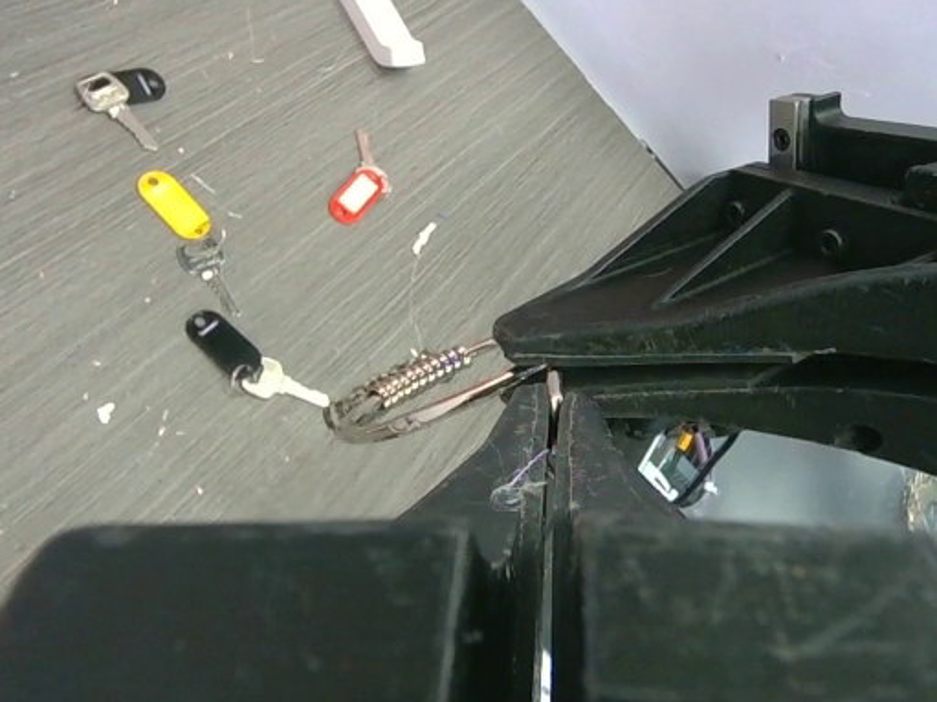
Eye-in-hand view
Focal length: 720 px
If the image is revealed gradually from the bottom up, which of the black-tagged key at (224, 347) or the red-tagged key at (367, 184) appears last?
the red-tagged key

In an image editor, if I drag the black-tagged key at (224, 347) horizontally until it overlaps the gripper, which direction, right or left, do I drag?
right

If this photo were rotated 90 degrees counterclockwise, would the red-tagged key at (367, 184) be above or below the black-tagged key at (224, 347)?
above

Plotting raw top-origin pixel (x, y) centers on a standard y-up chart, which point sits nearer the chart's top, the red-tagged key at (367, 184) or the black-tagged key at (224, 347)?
the black-tagged key

